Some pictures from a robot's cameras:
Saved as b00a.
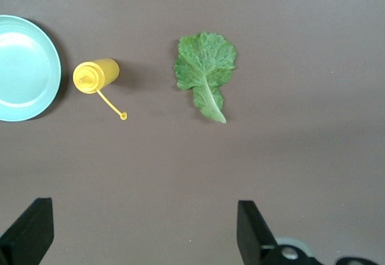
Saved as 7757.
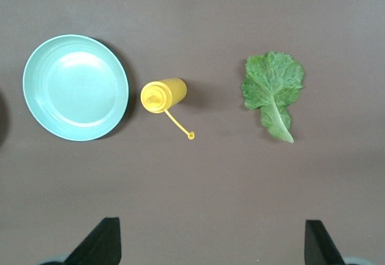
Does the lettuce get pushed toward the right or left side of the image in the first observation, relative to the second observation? Left
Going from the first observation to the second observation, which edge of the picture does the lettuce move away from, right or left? Left
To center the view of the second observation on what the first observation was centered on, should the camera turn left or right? Right
